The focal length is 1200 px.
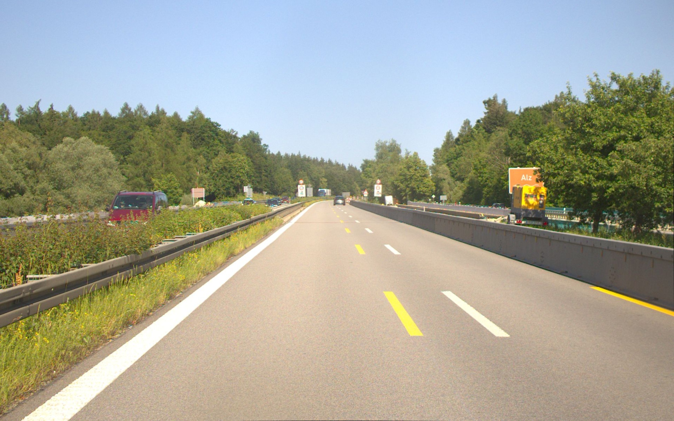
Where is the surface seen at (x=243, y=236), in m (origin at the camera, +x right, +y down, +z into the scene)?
(-2.25, 0.75, 29.68)

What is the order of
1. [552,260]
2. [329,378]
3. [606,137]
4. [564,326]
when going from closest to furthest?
[329,378] → [564,326] → [552,260] → [606,137]

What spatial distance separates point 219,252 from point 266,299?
7564mm

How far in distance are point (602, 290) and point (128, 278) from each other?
7.74 meters

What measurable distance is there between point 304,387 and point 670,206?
32.4 metres

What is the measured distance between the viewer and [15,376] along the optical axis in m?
8.81

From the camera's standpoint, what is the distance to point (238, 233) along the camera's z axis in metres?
31.6

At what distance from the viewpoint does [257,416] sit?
323 inches

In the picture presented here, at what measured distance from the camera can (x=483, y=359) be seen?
36.4 ft

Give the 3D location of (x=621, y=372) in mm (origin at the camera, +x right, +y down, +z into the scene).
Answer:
(2459, 1413, 10308)

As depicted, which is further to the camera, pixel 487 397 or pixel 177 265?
pixel 177 265

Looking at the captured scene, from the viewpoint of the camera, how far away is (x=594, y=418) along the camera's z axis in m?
8.19

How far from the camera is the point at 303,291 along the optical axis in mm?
18763

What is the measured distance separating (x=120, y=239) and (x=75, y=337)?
532cm

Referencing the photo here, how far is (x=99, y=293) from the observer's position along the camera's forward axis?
1329 cm

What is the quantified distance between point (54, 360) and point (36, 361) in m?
0.68

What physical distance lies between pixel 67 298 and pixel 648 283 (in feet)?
30.9

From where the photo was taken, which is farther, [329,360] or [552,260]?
[552,260]

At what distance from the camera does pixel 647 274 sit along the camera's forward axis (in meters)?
17.8

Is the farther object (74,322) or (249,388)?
(74,322)

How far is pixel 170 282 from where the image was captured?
16.6 meters

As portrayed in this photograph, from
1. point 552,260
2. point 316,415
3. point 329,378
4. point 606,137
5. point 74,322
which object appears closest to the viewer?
point 316,415

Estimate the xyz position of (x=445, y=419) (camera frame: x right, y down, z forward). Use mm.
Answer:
(763, 1452, 8258)
